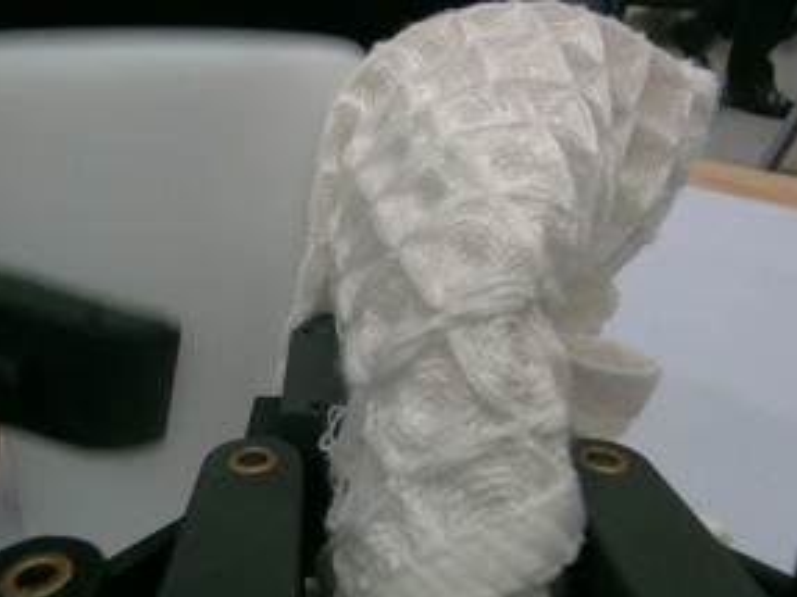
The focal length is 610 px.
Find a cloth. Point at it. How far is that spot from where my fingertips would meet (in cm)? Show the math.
Where the fingertips would meet: at (390, 367), depth: about 11.2 cm
Cloth: at (476, 279), depth: about 6.4 cm
Forward = object depth - fingertip depth = 6.4 - 11.2 = -4.8 cm
Right of the fingertips: about 0.5 cm
Down from the fingertips: about -1.2 cm
Distance = sqrt(forward^2 + right^2 + down^2) = sqrt((-4.8)^2 + 0.5^2 + (-1.2)^2) = 5.0 cm
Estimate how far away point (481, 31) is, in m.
0.080
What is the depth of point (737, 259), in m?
0.313
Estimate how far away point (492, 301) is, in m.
0.062
